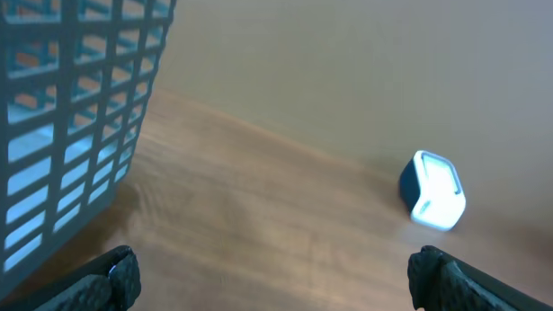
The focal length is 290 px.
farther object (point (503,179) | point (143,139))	Point (503,179)
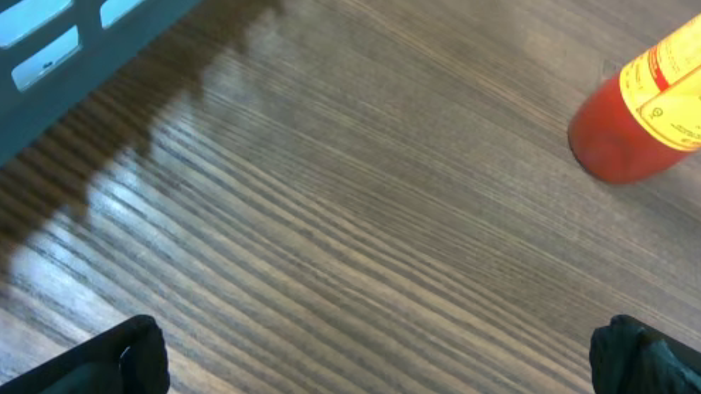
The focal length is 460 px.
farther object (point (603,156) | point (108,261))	Point (603,156)
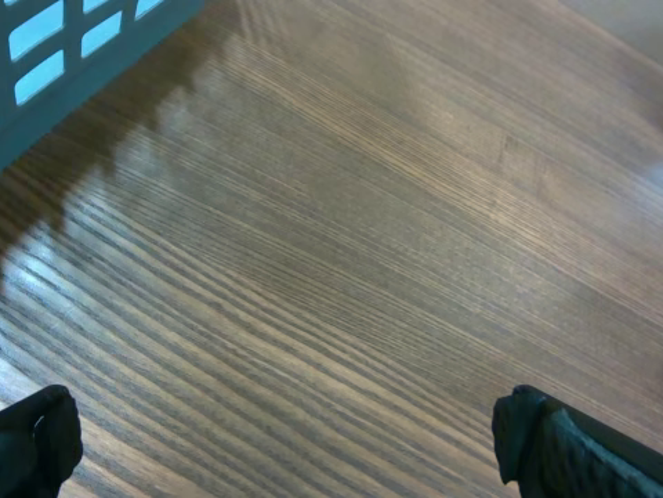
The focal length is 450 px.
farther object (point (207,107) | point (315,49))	Point (315,49)
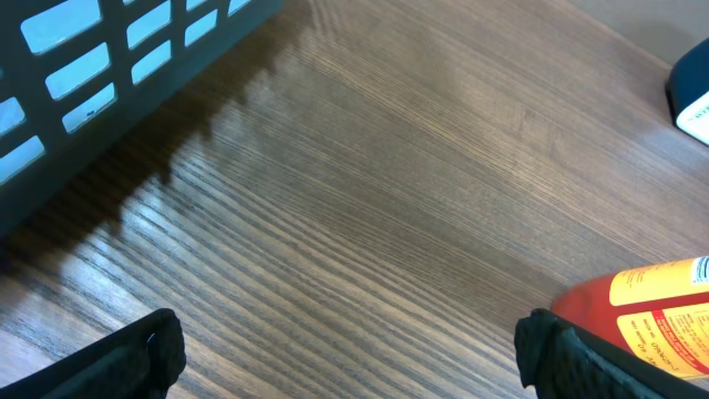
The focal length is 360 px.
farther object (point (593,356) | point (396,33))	Point (396,33)
